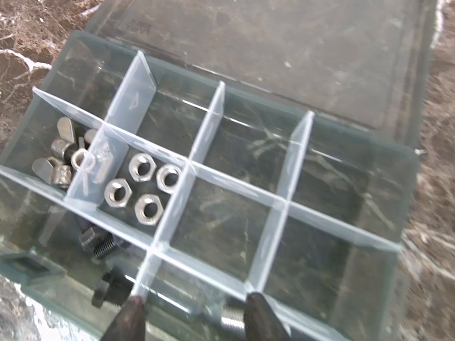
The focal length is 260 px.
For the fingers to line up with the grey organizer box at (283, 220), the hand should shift 5.8 cm to the right.
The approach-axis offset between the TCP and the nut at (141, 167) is 15.4 cm.
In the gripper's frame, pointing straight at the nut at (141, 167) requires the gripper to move down.
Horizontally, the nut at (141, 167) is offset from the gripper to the left.
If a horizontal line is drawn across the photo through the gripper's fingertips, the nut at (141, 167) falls above it.
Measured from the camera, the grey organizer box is 16.6 cm away.
